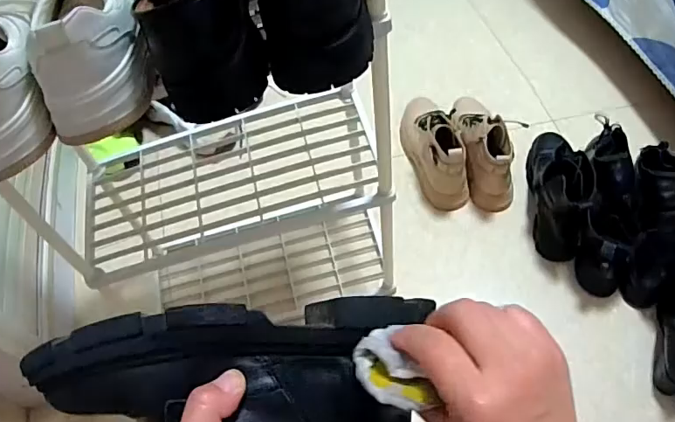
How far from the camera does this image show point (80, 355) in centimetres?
24.9

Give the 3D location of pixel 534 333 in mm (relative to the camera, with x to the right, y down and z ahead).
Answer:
(109, 66, 278)

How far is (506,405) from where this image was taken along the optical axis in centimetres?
23.9

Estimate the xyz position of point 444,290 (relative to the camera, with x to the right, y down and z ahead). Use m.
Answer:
(0.171, 0.126, 0.842)

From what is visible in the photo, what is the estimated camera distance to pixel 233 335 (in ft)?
0.921

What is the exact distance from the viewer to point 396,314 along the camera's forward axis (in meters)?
0.317

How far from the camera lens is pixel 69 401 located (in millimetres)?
258

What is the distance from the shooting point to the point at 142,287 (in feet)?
2.836

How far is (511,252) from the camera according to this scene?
87.3 cm

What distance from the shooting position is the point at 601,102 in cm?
102.6

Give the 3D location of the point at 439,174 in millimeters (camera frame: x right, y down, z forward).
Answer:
(166, -62, 875)

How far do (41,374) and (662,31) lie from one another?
1074 mm

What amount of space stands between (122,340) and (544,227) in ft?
2.436

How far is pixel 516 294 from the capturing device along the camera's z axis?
821mm

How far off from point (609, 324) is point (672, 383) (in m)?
0.150
